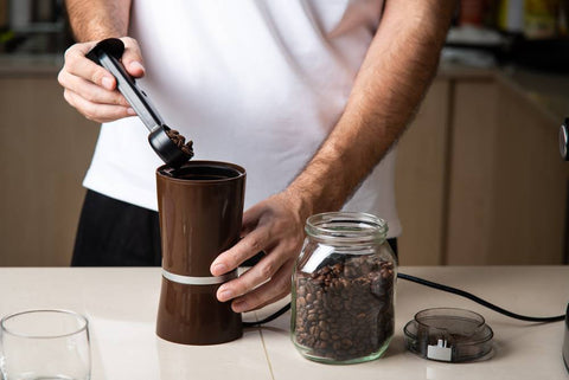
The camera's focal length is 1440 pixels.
Compute the depth of the glass jar at <344, 289> in camera coordinates.
Options: 0.43 meters | 1.37 meters | 0.24 meters | 0.77 meters
=> 1.37 meters
Compute the depth of the grinder lid at <448, 335> in camera coordinates.
Options: 1.42 meters | 4.05 meters | 2.40 meters | 6.85 meters
=> 1.42 meters
Compute the depth of the point at <365, 104> in camera coordinates.
Options: 1.73 meters | 1.19 meters
=> 1.73 meters
Compute the depth of the point at <378, 301> in camera coordinates.
Options: 1.98 meters | 1.39 meters | 0.98 meters | 2.82 meters
=> 1.39 meters
Compute the depth of the point at <103, 223> in camera coordinates.
Options: 3.20 meters | 1.11 meters | 1.88 meters | 5.43 meters
=> 1.88 meters
